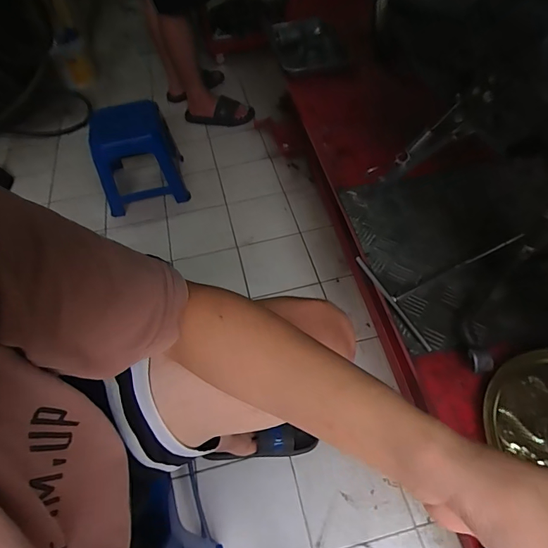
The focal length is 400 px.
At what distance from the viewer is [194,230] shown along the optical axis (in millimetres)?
1319

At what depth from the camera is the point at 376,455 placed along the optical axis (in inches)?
9.37

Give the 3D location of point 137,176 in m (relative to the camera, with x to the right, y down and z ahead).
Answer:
(-0.516, -0.369, 1.527)

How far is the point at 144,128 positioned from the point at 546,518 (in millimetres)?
1286

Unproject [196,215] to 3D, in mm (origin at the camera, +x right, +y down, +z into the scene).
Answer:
(-256, -193, 1338)

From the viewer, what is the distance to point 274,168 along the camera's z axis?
4.950 feet

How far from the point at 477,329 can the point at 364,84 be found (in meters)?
0.733

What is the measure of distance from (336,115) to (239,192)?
455 mm

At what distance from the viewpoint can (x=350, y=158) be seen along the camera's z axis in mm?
907

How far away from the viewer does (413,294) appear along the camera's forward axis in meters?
0.684

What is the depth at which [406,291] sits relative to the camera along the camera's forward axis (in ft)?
2.260

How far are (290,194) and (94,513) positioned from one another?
3.783 feet

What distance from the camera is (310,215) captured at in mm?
1304

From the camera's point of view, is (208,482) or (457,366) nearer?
(457,366)

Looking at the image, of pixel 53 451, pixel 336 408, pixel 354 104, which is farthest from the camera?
pixel 354 104

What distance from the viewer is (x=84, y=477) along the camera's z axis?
36.2cm

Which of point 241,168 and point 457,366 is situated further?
point 241,168

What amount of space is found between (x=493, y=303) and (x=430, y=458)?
523 millimetres

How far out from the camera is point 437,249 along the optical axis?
29.14 inches

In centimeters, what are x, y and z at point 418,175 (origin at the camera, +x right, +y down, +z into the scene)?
(31.5, -21.6, 87.9)

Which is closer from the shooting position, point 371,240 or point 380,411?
point 380,411

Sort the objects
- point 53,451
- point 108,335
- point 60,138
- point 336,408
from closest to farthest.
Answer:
point 336,408 < point 108,335 < point 53,451 < point 60,138

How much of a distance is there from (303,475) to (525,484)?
0.718 meters
